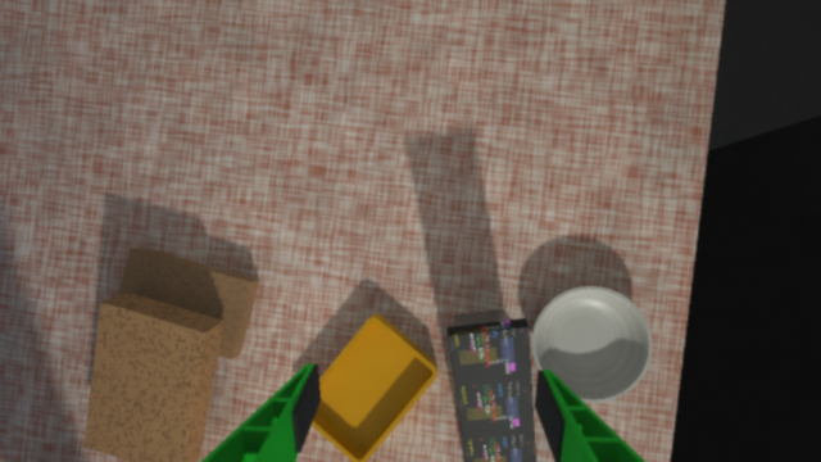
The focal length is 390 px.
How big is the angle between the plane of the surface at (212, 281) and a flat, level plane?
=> approximately 0°
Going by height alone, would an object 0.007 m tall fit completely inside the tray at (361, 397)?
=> yes
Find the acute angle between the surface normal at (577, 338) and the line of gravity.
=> approximately 0°
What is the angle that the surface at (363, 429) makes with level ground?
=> approximately 0°
